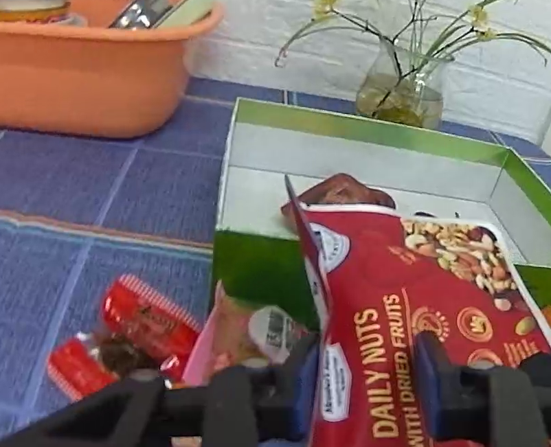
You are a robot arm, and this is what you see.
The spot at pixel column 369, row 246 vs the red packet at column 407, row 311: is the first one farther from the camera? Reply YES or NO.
YES
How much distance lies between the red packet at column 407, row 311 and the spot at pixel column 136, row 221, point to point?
About 27.2 cm
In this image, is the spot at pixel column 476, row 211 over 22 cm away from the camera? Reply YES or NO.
YES
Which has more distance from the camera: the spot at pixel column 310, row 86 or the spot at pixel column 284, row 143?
The spot at pixel column 310, row 86
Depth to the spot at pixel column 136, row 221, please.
About 39.1 cm
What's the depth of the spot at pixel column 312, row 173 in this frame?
About 49.0 cm
